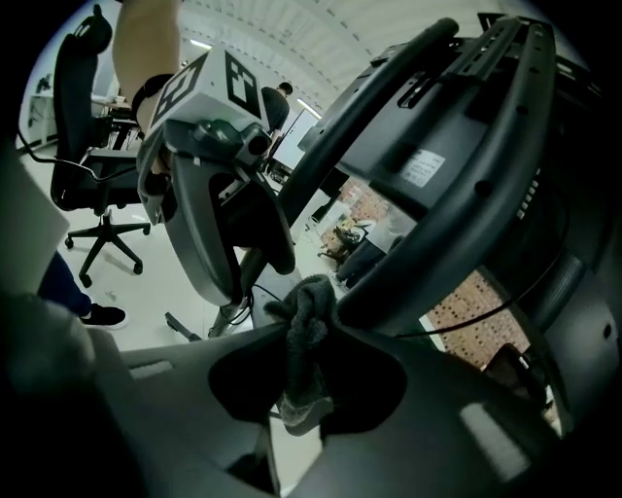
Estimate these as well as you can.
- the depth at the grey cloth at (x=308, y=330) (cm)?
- About 9.0cm from the camera.
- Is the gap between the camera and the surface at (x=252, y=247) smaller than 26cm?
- yes
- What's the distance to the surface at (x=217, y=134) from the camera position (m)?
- That's 0.074m.
